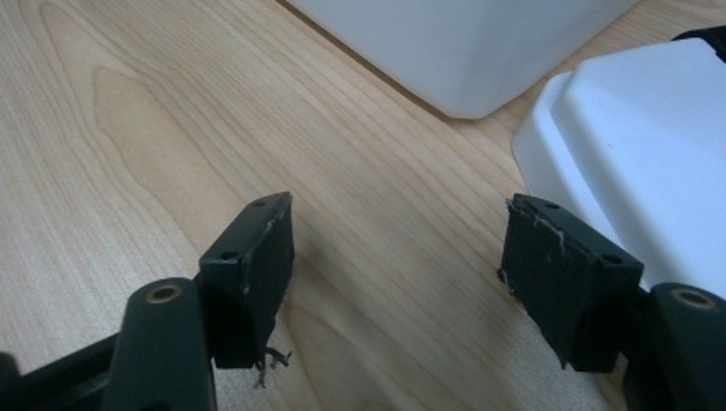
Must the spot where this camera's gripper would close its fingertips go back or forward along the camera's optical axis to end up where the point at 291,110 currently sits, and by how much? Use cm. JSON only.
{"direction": "forward", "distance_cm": 2.4}

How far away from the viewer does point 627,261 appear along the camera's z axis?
0.063 m

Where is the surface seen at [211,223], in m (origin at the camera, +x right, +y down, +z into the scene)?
(-0.046, 0.006, 0.114)

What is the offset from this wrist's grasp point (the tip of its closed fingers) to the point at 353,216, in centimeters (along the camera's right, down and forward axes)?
(-1.2, -0.3, 0.2)

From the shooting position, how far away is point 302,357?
0.311 feet

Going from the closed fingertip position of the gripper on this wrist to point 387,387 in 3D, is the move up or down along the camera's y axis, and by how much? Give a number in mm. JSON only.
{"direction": "down", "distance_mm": 38}

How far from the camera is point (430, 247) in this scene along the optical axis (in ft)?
0.360

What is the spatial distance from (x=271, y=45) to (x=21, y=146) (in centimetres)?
9.7

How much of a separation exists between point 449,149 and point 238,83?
0.084m

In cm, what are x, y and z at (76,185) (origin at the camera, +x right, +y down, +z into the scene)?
(-9.4, -0.6, 12.1)

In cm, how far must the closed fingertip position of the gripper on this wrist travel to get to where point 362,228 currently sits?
0.9

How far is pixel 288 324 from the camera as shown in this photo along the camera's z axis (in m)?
0.099

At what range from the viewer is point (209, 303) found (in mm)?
65

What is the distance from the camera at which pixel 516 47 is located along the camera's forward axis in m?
0.105

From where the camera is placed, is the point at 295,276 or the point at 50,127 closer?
the point at 295,276

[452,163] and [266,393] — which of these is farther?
[452,163]

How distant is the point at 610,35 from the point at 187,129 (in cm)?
17.7

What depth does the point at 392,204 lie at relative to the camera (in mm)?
117

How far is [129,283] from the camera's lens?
0.343 feet

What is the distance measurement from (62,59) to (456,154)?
162 millimetres

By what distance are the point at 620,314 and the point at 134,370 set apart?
0.077 metres

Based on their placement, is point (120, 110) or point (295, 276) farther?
point (120, 110)

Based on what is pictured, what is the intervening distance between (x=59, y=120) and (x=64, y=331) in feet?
0.264

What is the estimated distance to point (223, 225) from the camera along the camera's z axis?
114 mm

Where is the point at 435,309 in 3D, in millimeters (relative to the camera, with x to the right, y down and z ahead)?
(20, 28, 101)

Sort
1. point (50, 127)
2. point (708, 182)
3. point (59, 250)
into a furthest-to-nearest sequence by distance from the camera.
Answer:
point (50, 127) → point (59, 250) → point (708, 182)

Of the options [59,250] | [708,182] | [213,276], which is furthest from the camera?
[59,250]
